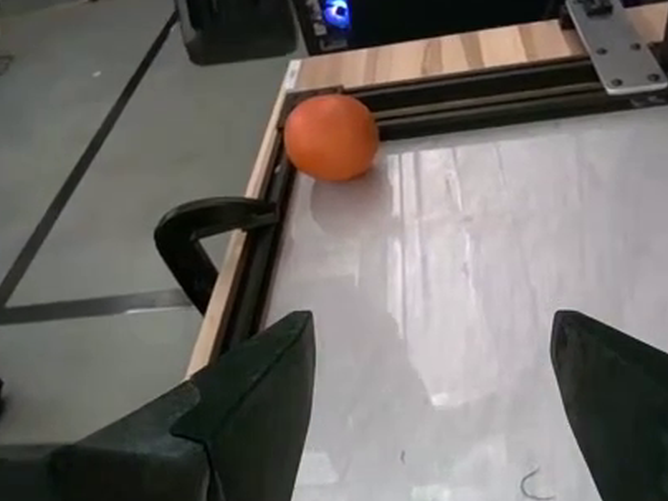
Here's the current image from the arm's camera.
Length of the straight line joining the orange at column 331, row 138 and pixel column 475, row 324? Approx. 19 cm
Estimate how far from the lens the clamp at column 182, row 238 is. Approx. 43 cm
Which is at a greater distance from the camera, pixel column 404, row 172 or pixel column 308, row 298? Pixel column 404, row 172
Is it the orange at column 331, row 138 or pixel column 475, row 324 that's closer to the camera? Pixel column 475, row 324
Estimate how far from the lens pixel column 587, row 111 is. Approx. 45 cm
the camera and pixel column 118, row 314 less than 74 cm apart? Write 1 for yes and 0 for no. 0
